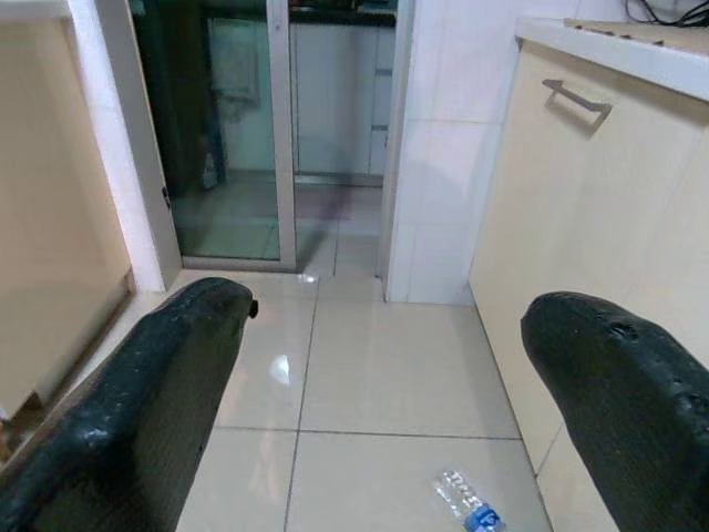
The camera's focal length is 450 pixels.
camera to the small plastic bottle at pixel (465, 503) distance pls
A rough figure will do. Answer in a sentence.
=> Relative to the camera, the small plastic bottle at pixel (465, 503) sits at a depth of 84 centimeters.
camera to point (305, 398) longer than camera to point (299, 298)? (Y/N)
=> N
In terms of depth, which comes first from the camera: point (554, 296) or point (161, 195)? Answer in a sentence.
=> In the comparison between point (554, 296) and point (161, 195), the closer to the camera is point (554, 296).
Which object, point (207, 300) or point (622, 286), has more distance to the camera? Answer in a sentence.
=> When point (207, 300) and point (622, 286) are compared by camera distance, the farther is point (622, 286).
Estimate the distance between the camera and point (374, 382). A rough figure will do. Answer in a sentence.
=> Judging by eye, point (374, 382) is 107 centimeters from the camera.
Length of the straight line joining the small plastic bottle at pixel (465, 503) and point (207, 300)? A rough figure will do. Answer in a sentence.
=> The small plastic bottle at pixel (465, 503) and point (207, 300) sit about 91 centimeters from each other.
